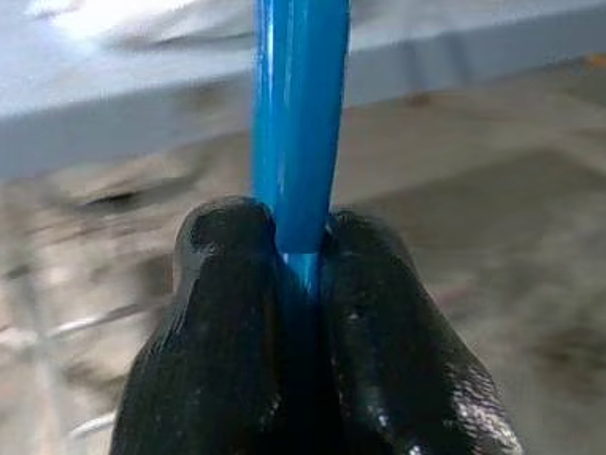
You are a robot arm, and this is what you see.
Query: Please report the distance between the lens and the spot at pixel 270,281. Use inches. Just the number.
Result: 2.9
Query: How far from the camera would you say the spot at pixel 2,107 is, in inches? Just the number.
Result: 12.9
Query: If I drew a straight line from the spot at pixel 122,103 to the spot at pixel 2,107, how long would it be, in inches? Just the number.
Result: 2.5
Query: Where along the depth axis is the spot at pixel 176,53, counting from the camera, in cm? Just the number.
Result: 37.4
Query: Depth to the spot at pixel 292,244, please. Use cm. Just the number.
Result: 8.0
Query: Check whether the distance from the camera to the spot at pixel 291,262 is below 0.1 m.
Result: Yes.
